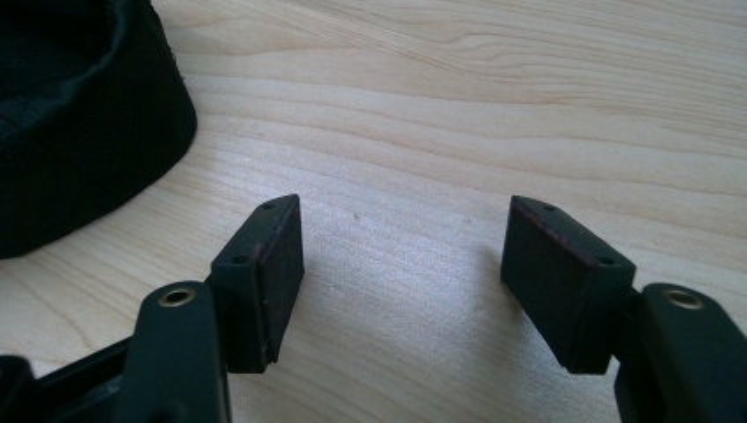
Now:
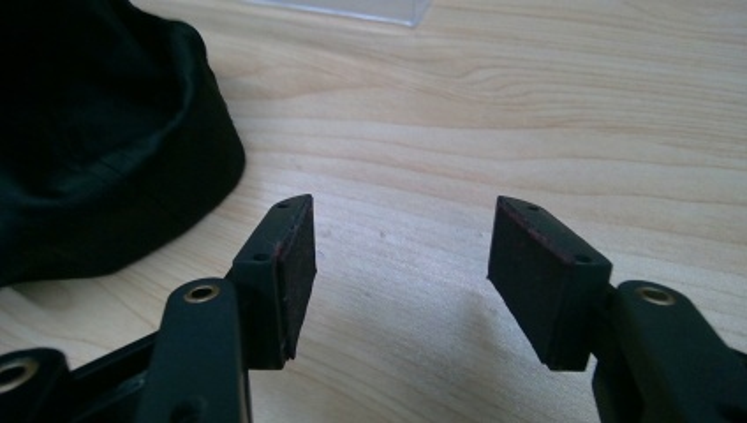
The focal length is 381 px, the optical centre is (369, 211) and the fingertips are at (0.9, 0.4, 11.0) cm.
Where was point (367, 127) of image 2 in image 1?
[342, 93]
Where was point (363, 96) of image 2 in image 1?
[339, 57]
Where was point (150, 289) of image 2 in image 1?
[70, 276]
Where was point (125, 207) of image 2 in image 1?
[29, 172]
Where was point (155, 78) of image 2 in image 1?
[81, 14]
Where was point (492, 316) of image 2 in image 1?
[481, 314]
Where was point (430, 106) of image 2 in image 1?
[415, 73]
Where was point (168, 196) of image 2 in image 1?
[92, 162]
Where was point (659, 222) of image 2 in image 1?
[662, 213]
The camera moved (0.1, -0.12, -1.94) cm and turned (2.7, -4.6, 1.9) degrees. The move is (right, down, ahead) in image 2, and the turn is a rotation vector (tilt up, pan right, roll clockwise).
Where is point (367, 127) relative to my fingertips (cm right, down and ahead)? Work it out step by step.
Same point in image 1: (342, 93)
Lens distortion: small
Without the rotation = (342, 93) rotated by (-2.7, 4.6, -1.9) degrees = (369, 113)
Shift in y = 113 - 127 = -14 px
Pixels from centre = 113 - 211 = -98 px
Depth = (focal length × move down - pixels from centre × move ahead) / shift = (381 × (-0.12) - (-98) × (-1.94)) / (-14) = (-45.72 - 190.12) / (-14) = -235.84 / (-14) = 16.8 cm
Right of the camera = (x - centre x) × depth / focal length = (367 - 369) × 16.8 / 381 = -0.1 cm
Down from the camera = (y - centre y) × depth / focal length = (127 - 211) × 16.8 / 381 = -3.7 cm
Offset = (right, down, depth) - fingertips = (-0.1, -3.7, 16.8) - (0.9, 0.4, 11.0) = (-1.0, -4.1, 5.8) cm
Is that point where the fingertips would close? no
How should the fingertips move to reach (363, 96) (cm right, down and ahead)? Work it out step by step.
Same point in image 1: (339, 57)
Lens distortion: small
Without the rotation = (339, 57) rotated by (-2.7, 4.6, -1.9) degrees = (365, 79)
Shift in y = 79 - 96 = -17 px
Pixels from centre = 79 - 211 = -132 px
Depth = (focal length × move down - pixels from centre × move ahead) / shift = (381 × (-0.12) - (-132) × (-1.94)) / (-17) = (-45.72 - 256.08) / (-17) = -301.8 / (-17) = 17.8 cm
Right of the camera = (x - centre x) × depth / focal length = (363 - 369) × 17.8 / 381 = -0.3 cm
Down from the camera = (y - centre y) × depth / focal length = (96 - 211) × 17.8 / 381 = -5.4 cm
Offset = (right, down, depth) - fingertips = (-0.3, -5.4, 17.8) - (0.9, 0.4, 11.0) = (-1.2, -5.8, 6.8) cm
Is that point where the fingertips would close? no
